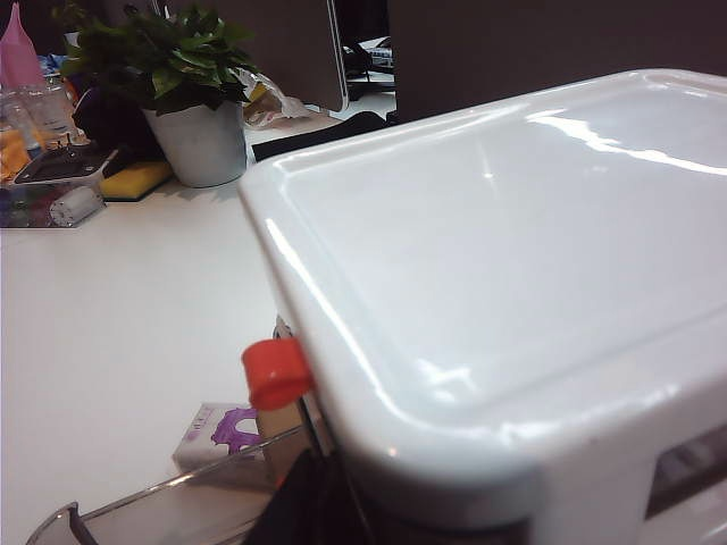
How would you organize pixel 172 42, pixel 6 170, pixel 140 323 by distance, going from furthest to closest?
pixel 6 170 > pixel 172 42 > pixel 140 323

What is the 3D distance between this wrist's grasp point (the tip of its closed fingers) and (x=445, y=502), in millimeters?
34

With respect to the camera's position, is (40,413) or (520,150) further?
(40,413)

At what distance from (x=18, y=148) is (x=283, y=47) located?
0.587 m

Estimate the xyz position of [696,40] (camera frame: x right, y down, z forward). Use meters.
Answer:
(0.292, -0.206, 0.461)

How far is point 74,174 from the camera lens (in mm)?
864

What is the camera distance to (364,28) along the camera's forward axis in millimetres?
1308

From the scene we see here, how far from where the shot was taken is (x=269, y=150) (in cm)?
92.1

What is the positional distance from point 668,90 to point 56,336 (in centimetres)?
57.9

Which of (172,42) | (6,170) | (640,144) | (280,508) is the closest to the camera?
(280,508)

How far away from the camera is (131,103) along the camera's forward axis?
88.2 centimetres

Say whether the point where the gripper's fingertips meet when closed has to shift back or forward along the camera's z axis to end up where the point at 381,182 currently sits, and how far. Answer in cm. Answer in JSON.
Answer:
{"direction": "forward", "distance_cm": 5.0}

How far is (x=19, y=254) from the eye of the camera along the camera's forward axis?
2.397 feet

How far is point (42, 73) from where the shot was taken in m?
1.583

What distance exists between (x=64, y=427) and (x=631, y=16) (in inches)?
24.98

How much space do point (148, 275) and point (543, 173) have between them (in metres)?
0.584

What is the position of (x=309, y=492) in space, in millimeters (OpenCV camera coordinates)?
(-10, 37, 87)

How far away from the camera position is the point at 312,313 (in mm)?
97

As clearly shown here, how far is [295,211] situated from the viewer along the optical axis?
0.437ft

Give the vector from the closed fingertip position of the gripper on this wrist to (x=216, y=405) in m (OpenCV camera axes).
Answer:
(-0.104, 0.062, 0.286)

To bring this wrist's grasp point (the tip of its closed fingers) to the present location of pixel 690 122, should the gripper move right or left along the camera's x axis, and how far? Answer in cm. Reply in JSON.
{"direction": "right", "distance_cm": 10.8}

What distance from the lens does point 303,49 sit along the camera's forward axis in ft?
3.648

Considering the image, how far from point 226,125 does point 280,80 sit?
49.2 cm

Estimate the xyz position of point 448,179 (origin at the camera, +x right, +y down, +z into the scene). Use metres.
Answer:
(0.022, -0.025, 0.143)

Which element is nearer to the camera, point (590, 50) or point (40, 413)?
point (40, 413)
